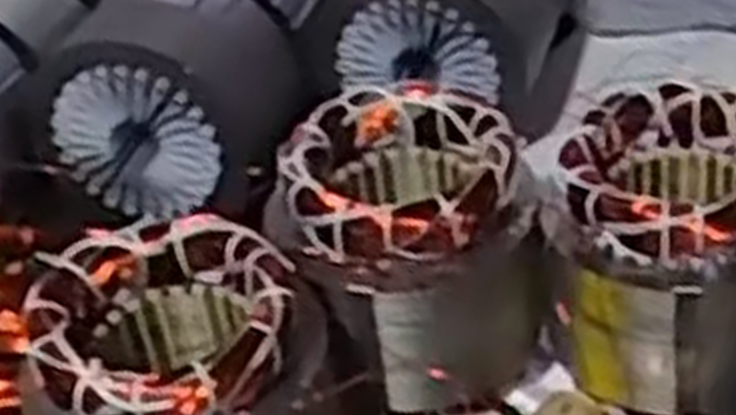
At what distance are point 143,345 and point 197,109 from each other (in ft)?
0.72

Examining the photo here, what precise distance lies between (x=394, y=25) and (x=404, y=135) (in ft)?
0.62

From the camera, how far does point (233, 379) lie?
28.15 inches

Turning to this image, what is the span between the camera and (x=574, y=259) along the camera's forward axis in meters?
0.79

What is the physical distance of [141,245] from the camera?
2.574 ft

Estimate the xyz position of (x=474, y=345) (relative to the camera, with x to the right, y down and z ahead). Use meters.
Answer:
(0.063, 0.081, 0.867)

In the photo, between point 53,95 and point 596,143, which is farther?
point 53,95

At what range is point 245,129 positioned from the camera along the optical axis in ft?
3.59

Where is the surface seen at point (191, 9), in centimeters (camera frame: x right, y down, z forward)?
(-12.4, -14.0, 104.6)

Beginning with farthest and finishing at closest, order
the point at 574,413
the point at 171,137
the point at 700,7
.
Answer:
the point at 700,7
the point at 171,137
the point at 574,413

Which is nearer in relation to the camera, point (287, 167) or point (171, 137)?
point (287, 167)

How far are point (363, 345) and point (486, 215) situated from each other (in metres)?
0.10

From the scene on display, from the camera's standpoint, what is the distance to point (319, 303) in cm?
78.6

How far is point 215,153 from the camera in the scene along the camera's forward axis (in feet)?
3.29

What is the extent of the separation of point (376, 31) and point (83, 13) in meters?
0.22

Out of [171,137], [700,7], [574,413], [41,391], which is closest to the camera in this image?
[41,391]

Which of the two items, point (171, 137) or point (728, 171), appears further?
point (171, 137)

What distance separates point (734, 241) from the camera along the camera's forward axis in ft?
2.48

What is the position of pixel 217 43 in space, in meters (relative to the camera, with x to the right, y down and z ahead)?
(-0.106, -0.117, 1.057)

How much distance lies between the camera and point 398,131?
0.88 meters

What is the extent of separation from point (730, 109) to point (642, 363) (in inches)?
6.50

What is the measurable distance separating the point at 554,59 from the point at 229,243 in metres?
0.51

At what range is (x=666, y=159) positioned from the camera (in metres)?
0.86
